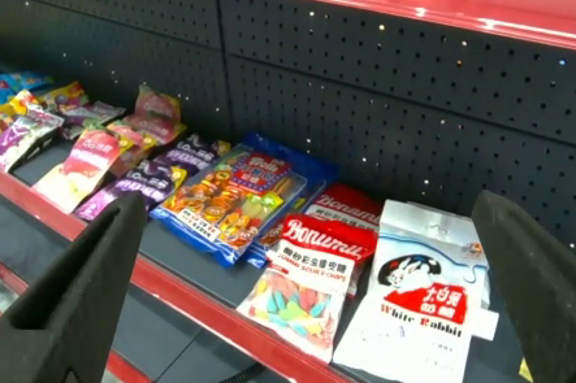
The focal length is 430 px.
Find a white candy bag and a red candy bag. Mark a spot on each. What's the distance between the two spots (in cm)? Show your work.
White candy bag: pixel (421, 313), depth: about 47.8 cm
Red candy bag: pixel (294, 300), depth: about 51.3 cm
Offset across the image: about 14.0 cm
Depth offset = 51.3 - 47.8 = 3.5 cm
Distance = sqrt(offset across the image^2 + depth offset^2) = sqrt(14.0^2 + 3.5^2) = 14.4 cm
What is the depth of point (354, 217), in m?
0.613
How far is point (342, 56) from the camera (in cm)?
57.3
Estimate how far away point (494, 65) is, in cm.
47.7
